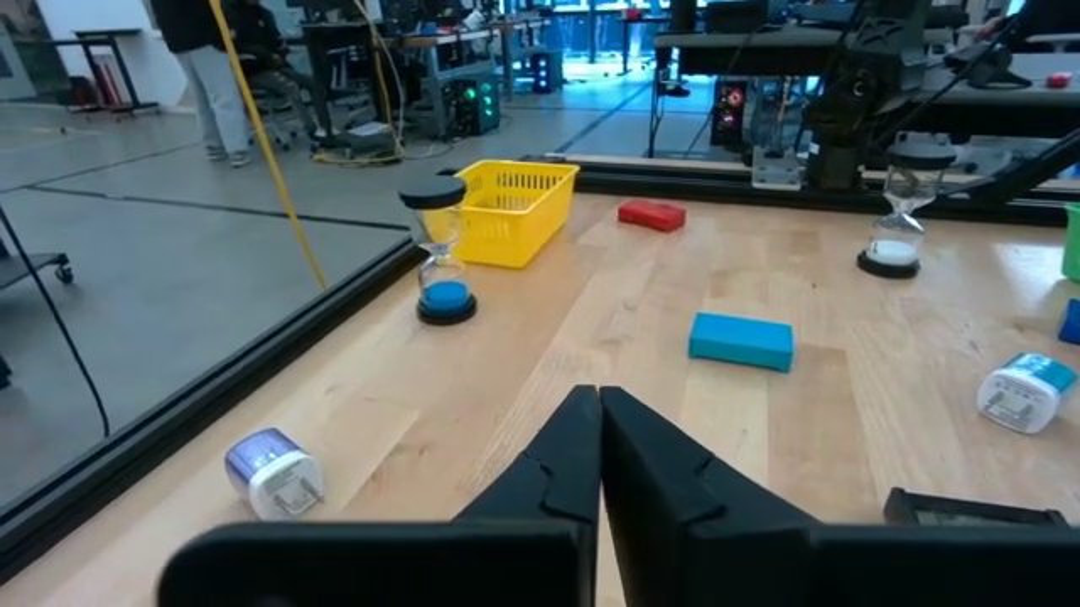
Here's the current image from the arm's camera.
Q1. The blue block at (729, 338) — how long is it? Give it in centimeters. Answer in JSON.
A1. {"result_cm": 6}

